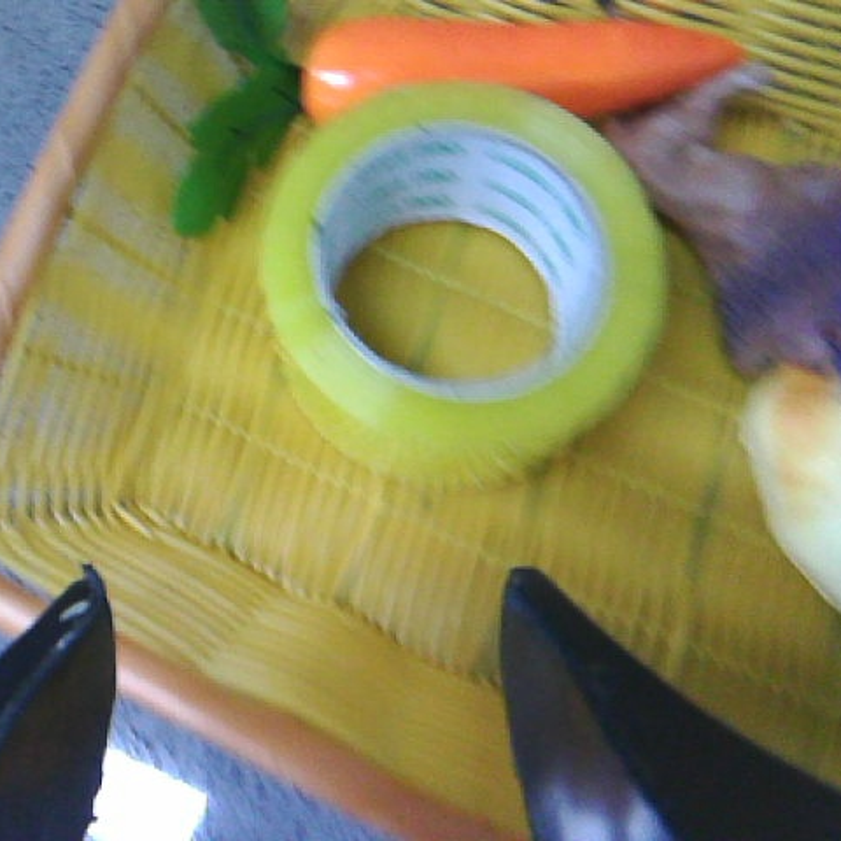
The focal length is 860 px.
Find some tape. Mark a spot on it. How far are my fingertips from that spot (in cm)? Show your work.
Where the fingertips would meet: at (304, 635), depth ≈ 11.7 cm
Tape: at (486, 156), depth ≈ 26.2 cm
Forward = object depth − fingertip depth = 26.2 − 11.7 = 14.5 cm
Right of the fingertips ≈ 5.6 cm
Down from the fingertips ≈ -10.6 cm
Distance = √(forward² + right² + down²) = √(14.5² + 5.6² + (-10.6)²) = 18.8 cm
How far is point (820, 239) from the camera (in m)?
0.257
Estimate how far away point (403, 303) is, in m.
0.292
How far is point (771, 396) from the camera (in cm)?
25.4
